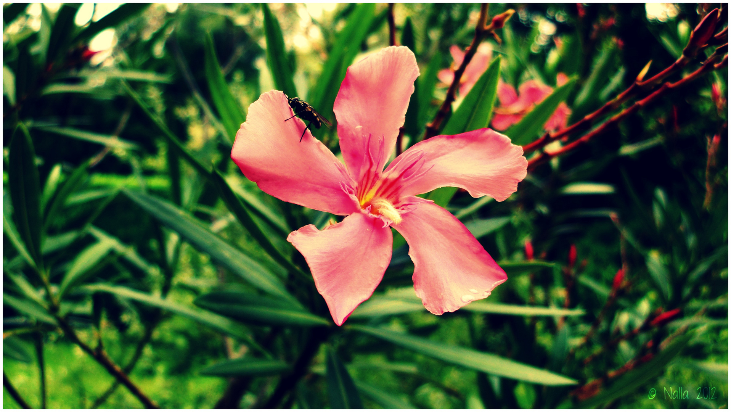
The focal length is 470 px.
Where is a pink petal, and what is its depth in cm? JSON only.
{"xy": [460, 164], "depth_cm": 8.0}
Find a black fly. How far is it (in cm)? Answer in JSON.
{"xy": [306, 114], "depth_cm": 7.5}
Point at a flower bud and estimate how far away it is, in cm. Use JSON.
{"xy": [702, 32], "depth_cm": 7.9}
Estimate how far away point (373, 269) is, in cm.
7.3
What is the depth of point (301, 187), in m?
0.075
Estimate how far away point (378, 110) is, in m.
0.078
